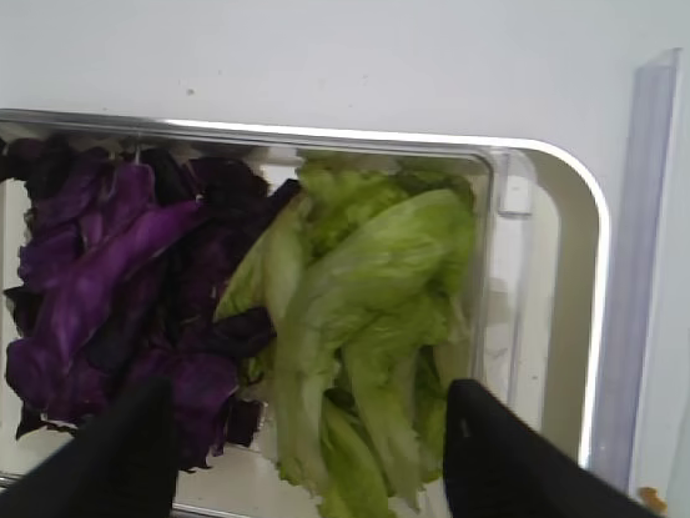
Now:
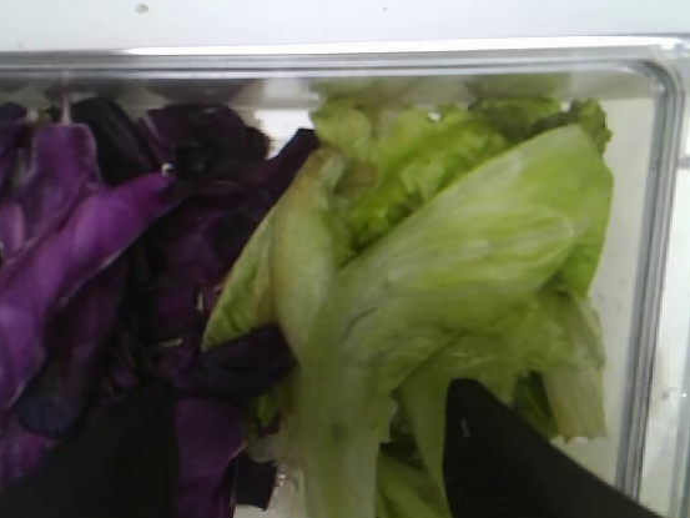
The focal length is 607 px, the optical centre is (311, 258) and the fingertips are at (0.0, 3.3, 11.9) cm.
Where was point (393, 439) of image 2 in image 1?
[335, 387]
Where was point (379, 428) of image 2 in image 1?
[326, 375]
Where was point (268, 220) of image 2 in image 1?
[263, 237]
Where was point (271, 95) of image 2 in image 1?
[271, 156]
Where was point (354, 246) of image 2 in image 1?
[315, 254]
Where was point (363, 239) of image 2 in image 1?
[320, 250]
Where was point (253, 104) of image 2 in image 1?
[260, 160]
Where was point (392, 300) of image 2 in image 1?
[335, 287]
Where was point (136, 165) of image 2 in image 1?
[178, 194]
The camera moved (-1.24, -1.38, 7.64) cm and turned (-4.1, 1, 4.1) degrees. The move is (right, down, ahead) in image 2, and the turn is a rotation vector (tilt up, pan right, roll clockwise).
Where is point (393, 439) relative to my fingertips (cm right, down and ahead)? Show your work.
Match in image 1: (335, 387)
Lens distortion: small
With the camera's turn undone = (335, 387) rotated by (4.1, -1, -4.1) degrees = (332, 341)
Parallax in y = 341 − 439 = -98 px
Pixels from centre = 341 − 258 = 83 px
Depth = (focal length × move down − pixels from centre × move ahead) ÷ parallax = (607 × (-1.38) − 83 × 7.64) ÷ (-98) = (-837.66 − 634.12) ÷ (-98) = -1471.78 ÷ (-98) = 15.0 cm
Right of the camera = (x − centre x) × depth ÷ focal length = (393 − 311) × 15.0 ÷ 607 = 2.0 cm
Down from the camera = (y − centre y) × depth ÷ focal length = (439 − 258) × 15.0 ÷ 607 = 4.5 cm
Offset = (right, down, depth) − fingertips = (2.0, 4.5, 15.0) − (0.0, 3.3, 11.9) = (2.0, 1.2, 3.1) cm
Between the fingers? no
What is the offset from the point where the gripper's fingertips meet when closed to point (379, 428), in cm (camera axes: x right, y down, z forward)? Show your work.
Match in image 1: (326, 375)
Lens distortion: small
With the camera's turn undone = (326, 375) rotated by (4.1, -1, -4.1) degrees = (322, 330)
Parallax in y = 330 − 428 = -98 px
Pixels from centre = 330 − 258 = 72 px
Depth = (focal length × move down − pixels from centre × move ahead) ÷ parallax = (607 × (-1.38) − 72 × 7.64) ÷ (-98) = (-837.66 − 550.08) ÷ (-98) = -1387.74 ÷ (-98) = 14.2 cm
Right of the camera = (x − centre x) × depth ÷ focal length = (379 − 311) × 14.2 ÷ 607 = 1.6 cm
Down from the camera = (y − centre y) × depth ÷ focal length = (428 − 258) × 14.2 ÷ 607 = 4.0 cm
Offset = (right, down, depth) − fingertips = (1.6, 4.0, 14.2) − (0.0, 3.3, 11.9) = (1.6, 0.7, 2.3) cm
Between the fingers? no
